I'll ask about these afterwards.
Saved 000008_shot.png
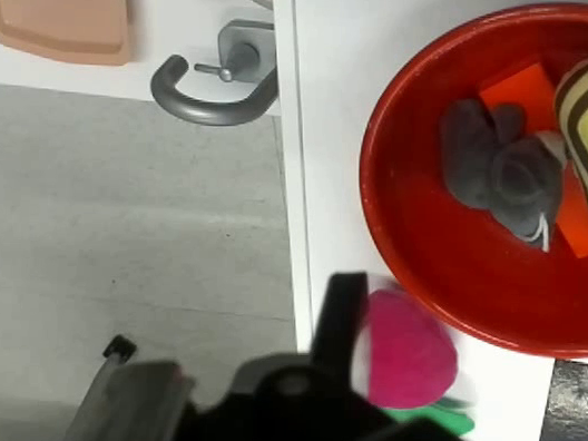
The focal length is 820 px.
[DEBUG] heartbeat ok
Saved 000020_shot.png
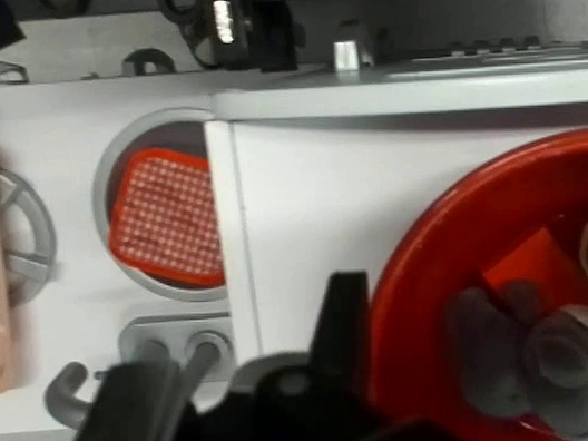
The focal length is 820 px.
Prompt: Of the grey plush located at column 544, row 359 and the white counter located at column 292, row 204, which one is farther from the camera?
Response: the white counter

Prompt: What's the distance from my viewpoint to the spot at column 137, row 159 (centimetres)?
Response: 71.2 centimetres

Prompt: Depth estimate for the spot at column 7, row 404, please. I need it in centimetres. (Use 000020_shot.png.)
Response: 77.4 centimetres

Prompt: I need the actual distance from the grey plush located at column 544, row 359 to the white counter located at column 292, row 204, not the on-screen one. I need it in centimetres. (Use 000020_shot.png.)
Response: 10.8 centimetres

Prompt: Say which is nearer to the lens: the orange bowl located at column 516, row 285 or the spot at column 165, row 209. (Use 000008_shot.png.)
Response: the orange bowl located at column 516, row 285

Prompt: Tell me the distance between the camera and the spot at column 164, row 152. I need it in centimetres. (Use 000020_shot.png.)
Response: 70.9 centimetres

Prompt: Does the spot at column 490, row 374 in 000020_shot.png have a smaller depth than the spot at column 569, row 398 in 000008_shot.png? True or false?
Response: true

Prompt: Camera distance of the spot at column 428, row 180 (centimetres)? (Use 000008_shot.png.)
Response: 35.7 centimetres

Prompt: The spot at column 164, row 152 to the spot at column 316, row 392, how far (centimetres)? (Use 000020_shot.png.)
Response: 60.9 centimetres

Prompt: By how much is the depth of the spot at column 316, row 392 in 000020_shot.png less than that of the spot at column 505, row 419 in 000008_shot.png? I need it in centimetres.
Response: 31.9 centimetres

